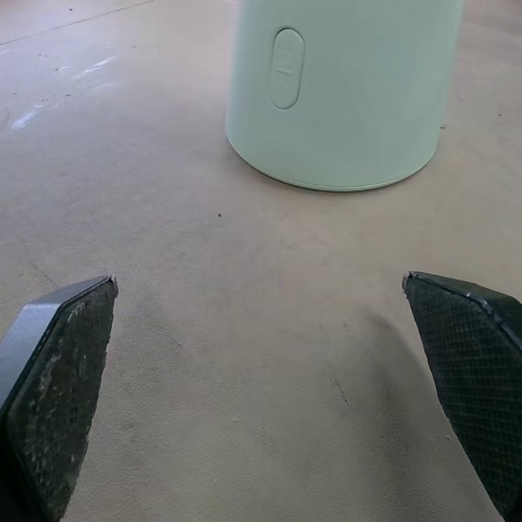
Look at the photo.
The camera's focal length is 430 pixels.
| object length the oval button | 2.2 cm |
